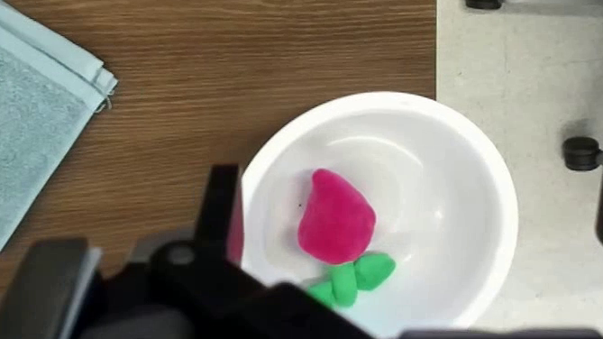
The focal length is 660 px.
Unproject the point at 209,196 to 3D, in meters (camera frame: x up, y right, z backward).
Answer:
(-0.005, -0.019, -0.139)

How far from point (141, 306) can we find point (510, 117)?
120.2cm

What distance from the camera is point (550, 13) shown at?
1.188 metres

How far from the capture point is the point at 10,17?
1.431 ft

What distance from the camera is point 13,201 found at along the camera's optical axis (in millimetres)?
478

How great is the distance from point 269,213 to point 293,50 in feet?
0.405

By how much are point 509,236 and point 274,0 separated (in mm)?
241

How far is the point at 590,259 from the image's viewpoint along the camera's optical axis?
1.325m

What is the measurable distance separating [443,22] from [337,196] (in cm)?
77.5

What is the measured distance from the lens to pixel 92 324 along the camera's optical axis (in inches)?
4.29

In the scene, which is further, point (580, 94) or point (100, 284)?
point (580, 94)

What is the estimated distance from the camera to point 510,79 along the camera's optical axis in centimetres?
121.6

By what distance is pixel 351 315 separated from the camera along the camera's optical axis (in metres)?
0.525

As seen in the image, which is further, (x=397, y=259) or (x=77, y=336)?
(x=397, y=259)

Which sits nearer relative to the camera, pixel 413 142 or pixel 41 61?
pixel 41 61

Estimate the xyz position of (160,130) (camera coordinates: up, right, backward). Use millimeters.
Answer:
(30, -105, -498)

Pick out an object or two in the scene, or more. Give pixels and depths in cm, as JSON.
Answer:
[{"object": "white bowl", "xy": [499, 183], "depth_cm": 45.8}]

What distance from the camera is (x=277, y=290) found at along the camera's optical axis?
98 mm
